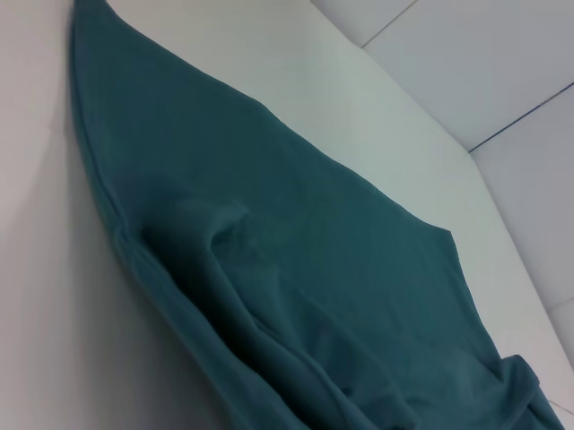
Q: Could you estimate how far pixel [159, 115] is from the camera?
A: 37.7 centimetres
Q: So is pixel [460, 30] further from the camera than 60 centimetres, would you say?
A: yes
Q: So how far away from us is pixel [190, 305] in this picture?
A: 29.8 centimetres
